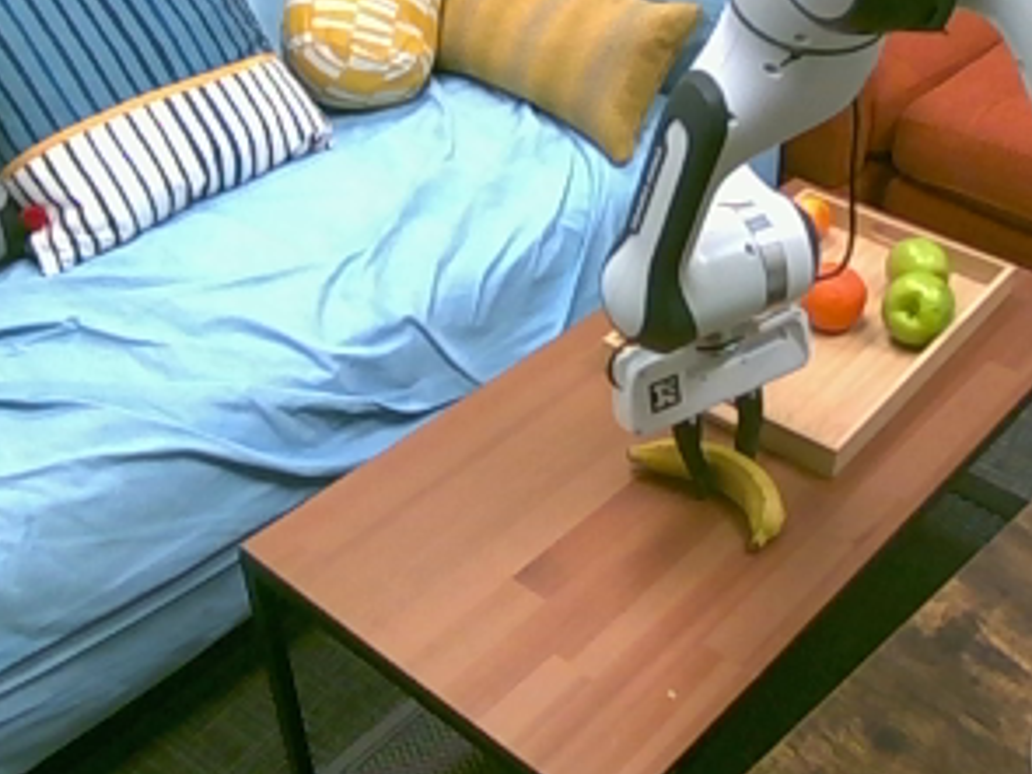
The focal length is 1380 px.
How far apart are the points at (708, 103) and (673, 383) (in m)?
0.353
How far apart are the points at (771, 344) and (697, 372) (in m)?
0.079
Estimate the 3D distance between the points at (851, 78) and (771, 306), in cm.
23.3
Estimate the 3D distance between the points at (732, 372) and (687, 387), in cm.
4.9
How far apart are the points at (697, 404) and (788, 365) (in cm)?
10.2
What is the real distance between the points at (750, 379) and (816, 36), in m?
0.448
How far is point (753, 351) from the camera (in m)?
1.260
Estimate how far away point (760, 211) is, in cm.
109.7
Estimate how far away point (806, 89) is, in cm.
92.4
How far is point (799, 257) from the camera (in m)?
1.093
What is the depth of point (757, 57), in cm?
92.3
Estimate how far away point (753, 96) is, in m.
0.932
